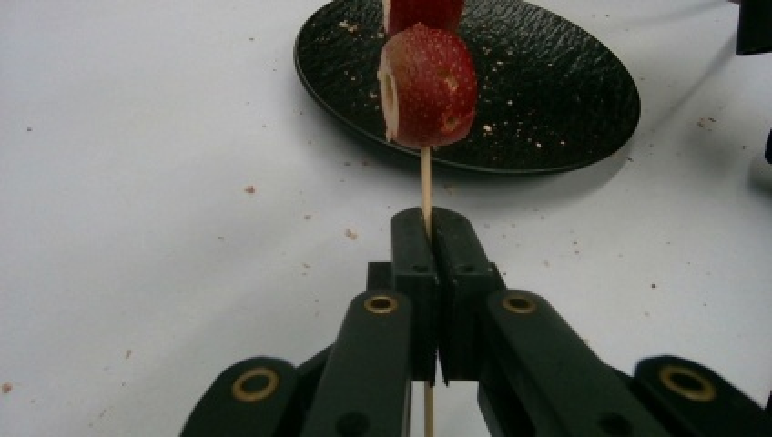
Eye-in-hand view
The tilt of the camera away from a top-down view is 39°.
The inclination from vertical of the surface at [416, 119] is 1°.
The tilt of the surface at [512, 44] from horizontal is 10°.
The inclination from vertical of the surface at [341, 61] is 76°.
